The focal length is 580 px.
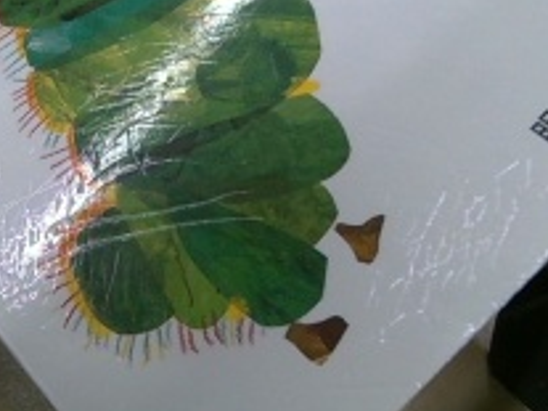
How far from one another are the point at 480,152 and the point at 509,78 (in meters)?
0.011

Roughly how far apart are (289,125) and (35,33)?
0.141ft

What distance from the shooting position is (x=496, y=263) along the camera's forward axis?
75 millimetres

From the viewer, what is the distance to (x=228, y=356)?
0.074 metres

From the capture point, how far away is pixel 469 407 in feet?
0.333

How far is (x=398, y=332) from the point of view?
7.5 cm

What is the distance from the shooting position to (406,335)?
2.94 inches

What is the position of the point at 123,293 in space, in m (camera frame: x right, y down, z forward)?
(-0.021, 0.012, 0.076)

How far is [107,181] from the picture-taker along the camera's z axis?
0.263ft

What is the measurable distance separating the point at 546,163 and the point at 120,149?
5.5 cm

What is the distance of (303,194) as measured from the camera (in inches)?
3.12

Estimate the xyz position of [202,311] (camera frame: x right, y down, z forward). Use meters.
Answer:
(-0.010, 0.014, 0.075)

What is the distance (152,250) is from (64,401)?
0.023 metres

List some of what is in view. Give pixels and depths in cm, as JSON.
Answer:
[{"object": "book", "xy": [194, 149], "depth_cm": 8.2}]

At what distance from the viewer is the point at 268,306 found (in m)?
0.076
